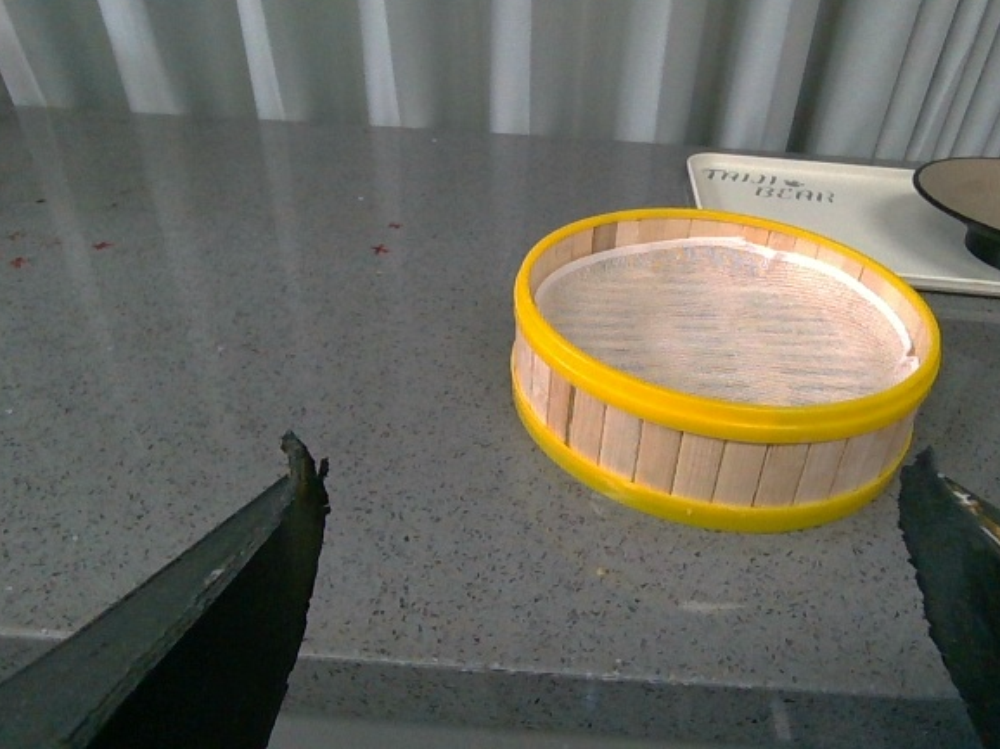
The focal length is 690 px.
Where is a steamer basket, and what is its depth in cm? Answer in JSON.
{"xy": [705, 462], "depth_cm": 28.5}
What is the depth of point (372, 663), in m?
0.245
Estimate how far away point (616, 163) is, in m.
0.736
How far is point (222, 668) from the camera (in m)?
0.073
